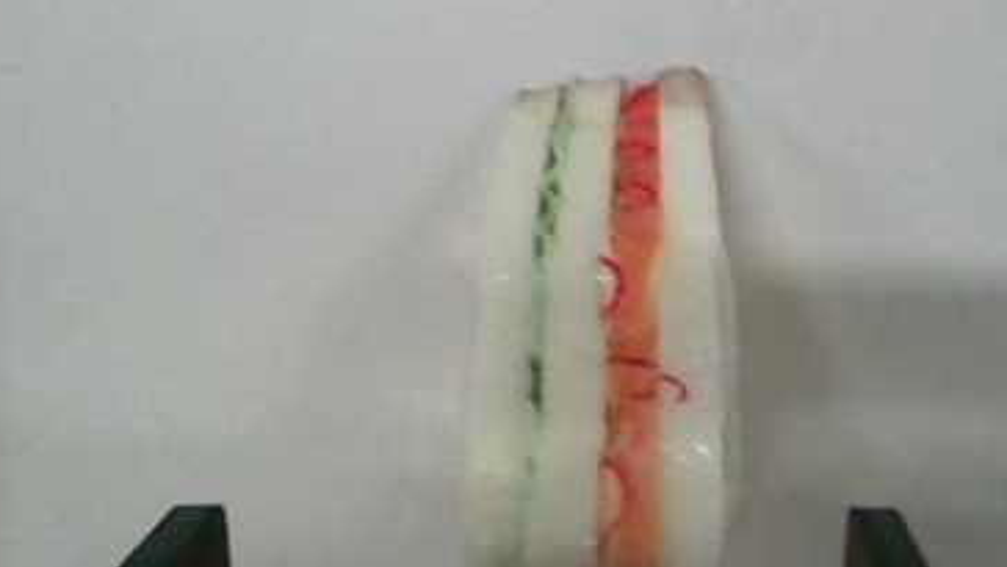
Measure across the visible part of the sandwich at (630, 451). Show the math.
Actual size ≈ 4.7 cm
Endpoints: (466, 440), (733, 458)
Apparent size = √((733 − 466)² + (458 − 440)²) = 268 px
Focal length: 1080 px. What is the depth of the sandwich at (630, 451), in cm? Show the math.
Distance from the camera = focal length × actual size / apparent size = 1080 × 4.7 / 268 = 18.9 cm
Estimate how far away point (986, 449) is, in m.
0.262
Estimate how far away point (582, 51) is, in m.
0.261
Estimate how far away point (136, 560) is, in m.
0.131
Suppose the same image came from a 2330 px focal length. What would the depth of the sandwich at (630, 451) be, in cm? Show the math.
Distance from the camera = focal length × actual size / apparent size = 2330 × 4.7 / 268 = 40.9 cm
